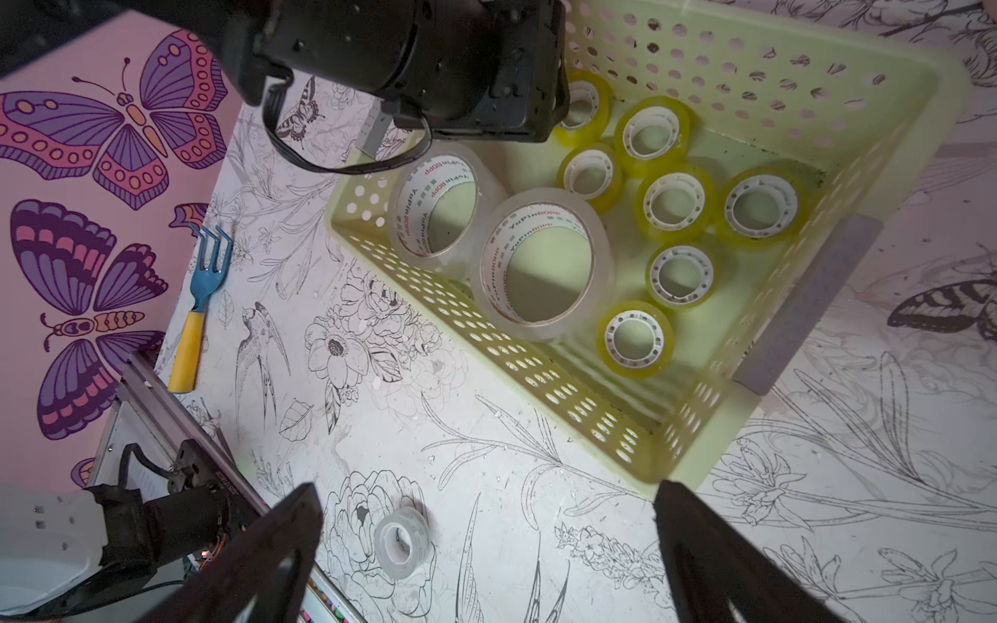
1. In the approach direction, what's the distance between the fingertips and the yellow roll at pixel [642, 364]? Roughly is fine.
13 cm.
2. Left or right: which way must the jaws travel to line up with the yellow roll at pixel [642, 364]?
Right.
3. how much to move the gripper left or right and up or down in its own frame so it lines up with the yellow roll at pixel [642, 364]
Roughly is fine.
10 cm right / 5 cm down.
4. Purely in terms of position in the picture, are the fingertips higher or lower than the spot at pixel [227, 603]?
Higher.
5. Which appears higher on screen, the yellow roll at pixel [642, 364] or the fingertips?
The yellow roll at pixel [642, 364].
